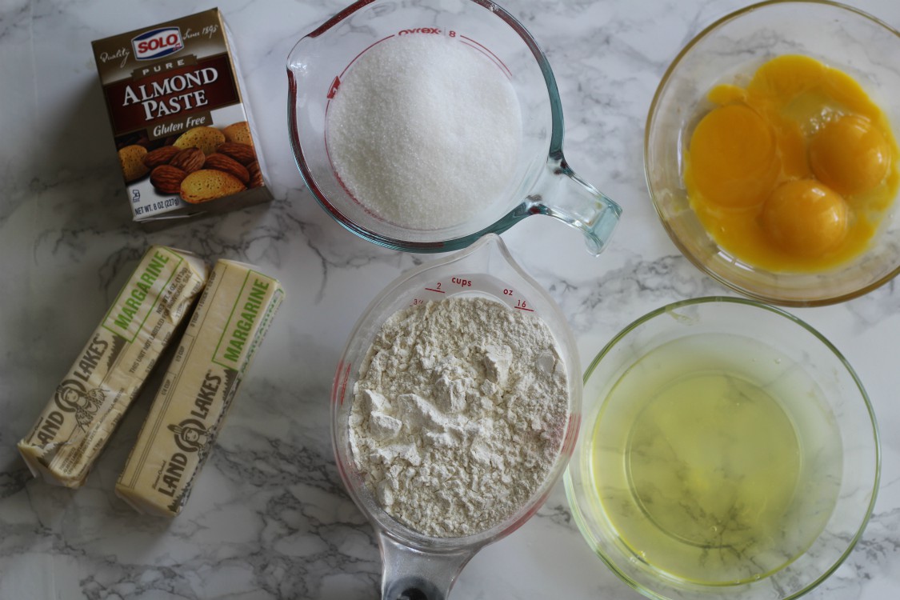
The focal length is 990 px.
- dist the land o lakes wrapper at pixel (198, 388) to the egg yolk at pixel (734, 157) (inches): 10.1
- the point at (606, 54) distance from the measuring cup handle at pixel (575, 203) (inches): 3.3
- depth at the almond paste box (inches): 16.8
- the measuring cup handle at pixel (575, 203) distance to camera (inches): 16.3
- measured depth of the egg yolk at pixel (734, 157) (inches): 17.1
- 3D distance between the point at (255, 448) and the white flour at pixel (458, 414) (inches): 4.2
